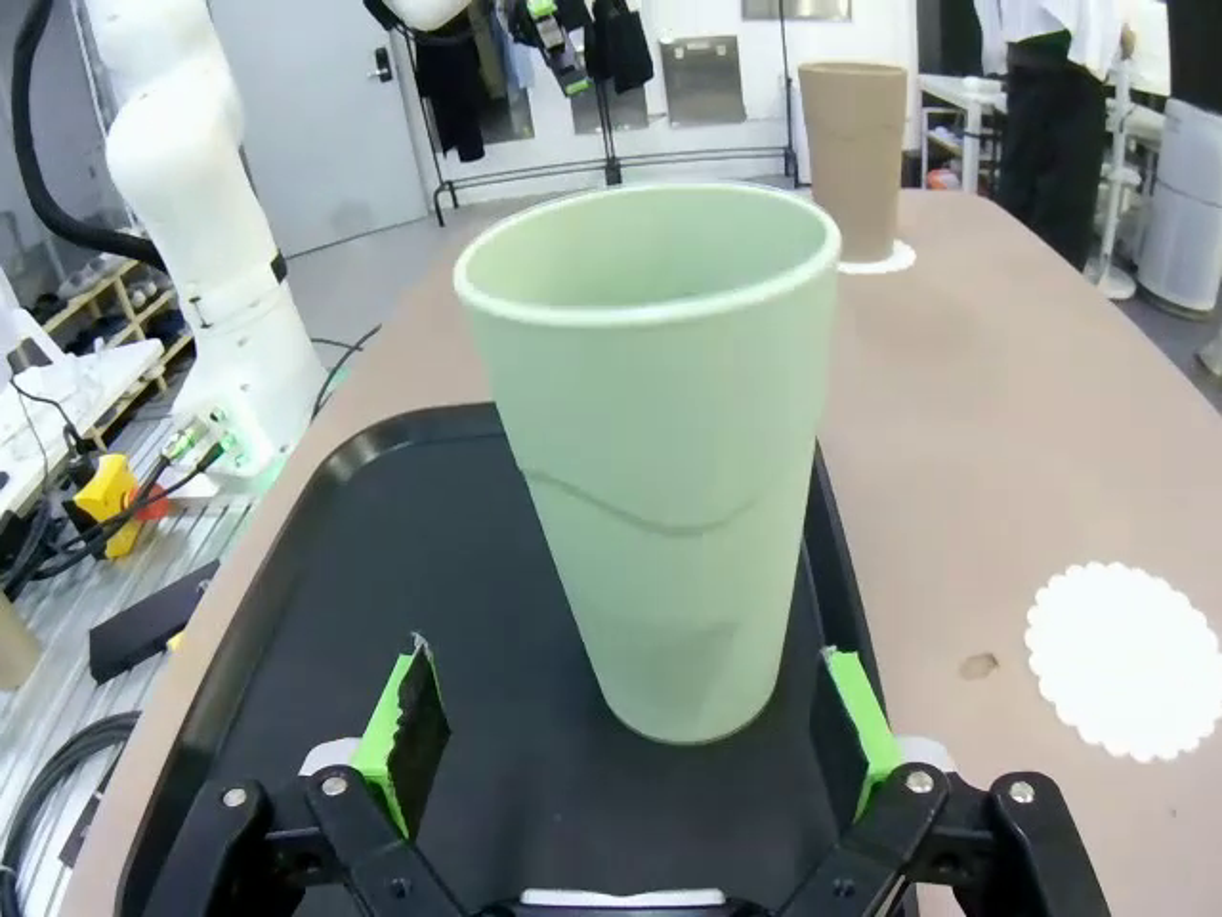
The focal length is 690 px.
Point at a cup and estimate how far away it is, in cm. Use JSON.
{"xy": [659, 461], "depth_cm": 13.7}
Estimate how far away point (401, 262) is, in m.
3.304
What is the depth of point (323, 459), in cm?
38.9
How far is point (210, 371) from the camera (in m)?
0.593
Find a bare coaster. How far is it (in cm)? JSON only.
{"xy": [1127, 656], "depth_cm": 21.3}
